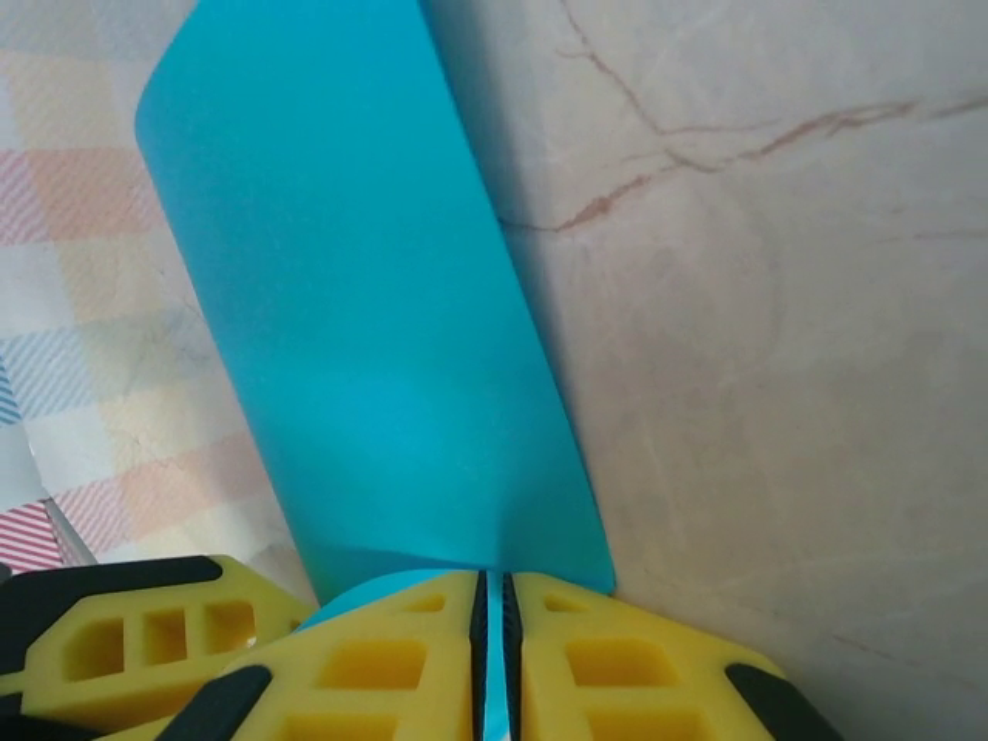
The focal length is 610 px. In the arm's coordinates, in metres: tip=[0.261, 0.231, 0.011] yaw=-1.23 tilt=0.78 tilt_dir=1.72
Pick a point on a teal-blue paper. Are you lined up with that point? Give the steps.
Teal-blue paper: pixel (300, 135)
Going straight down, the gripper lands at: (505, 595)
Gap right in the picture ≈ -0.033 m
Gap up in the picture ≈ 0.068 m
Picture right, in the arm's axes = (cos(yaw), sin(yaw)) = (cos(-1.23), sin(-1.23)) = (0.334, -0.942)
Picture up, in the arm's axes = (-sin(yaw), cos(yaw)) = (0.942, 0.334)
Move = gap right × picture right + gap up × picture up = -0.033 × (0.334, -0.942) + 0.068 × (0.942, 0.334) = (0.053, 0.054) m
Target = tip + move = (0.261, 0.231) + (0.053, 0.054) = (0.314, 0.285) m
Distance to move = √(0.053² + 0.054²) = 0.076 m
Lined up (within 0.02 m)? 0.076 ≥ 0.02, so no
